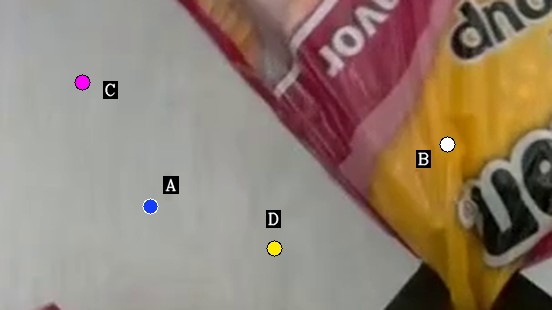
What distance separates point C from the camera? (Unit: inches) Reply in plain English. It's 9.0 inches away.
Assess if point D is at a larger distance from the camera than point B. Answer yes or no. Yes
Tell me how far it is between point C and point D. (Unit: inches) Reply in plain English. The distance is about 3.7 inches.
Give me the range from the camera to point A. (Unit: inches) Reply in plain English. That's 8.2 inches.
